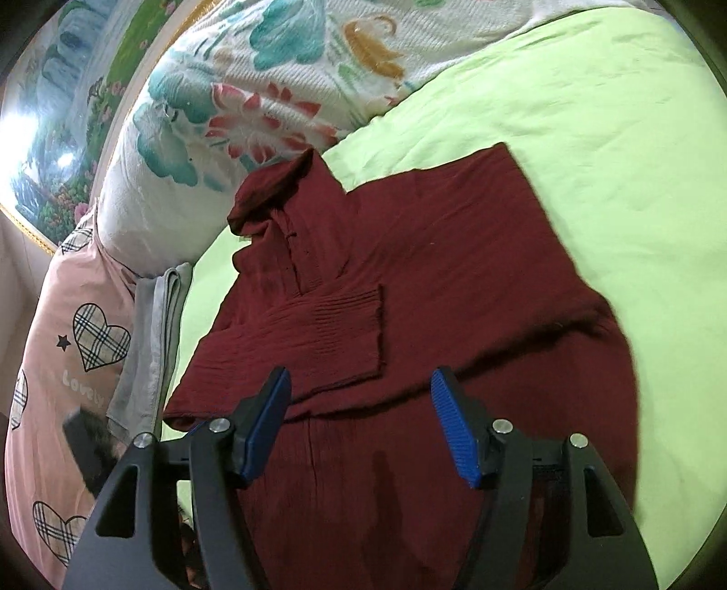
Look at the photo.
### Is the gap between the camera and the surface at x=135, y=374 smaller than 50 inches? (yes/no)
yes

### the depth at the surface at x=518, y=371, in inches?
5.0 inches

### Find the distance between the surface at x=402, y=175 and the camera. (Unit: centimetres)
26.8 centimetres

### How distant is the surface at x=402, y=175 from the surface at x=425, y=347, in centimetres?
18.3 centimetres

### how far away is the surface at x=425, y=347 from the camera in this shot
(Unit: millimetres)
180 millimetres

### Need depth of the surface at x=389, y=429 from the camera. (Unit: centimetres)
17.3 centimetres

